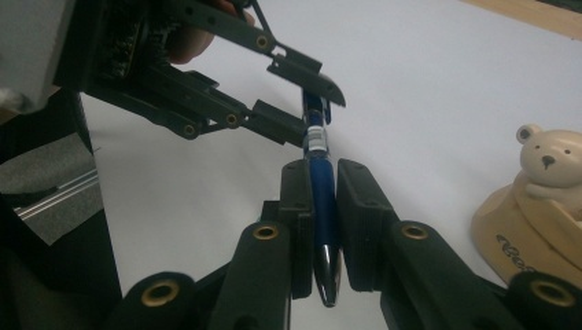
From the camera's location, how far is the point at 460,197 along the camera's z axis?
0.748 feet

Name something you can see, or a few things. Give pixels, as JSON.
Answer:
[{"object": "blue pen", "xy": [319, 171]}]

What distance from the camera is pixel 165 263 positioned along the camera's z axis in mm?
227

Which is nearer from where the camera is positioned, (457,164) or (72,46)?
(72,46)

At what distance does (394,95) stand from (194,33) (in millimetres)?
220

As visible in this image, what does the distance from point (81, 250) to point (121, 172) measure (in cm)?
8.9

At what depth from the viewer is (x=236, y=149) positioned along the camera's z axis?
291 millimetres

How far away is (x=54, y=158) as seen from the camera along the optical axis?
118.1 cm

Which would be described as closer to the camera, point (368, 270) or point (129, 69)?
point (368, 270)

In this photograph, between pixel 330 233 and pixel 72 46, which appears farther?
pixel 72 46

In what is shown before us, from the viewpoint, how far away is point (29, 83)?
103 millimetres

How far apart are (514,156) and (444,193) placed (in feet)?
0.24

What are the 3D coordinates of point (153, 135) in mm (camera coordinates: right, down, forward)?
(-148, -33, 318)

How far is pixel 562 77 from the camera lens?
0.956 feet

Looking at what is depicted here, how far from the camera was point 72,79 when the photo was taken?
0.13m

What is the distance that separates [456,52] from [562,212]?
0.26 metres

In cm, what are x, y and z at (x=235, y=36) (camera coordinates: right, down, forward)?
(-2.6, -6.1, 14.0)

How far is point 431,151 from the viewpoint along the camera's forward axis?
258 millimetres
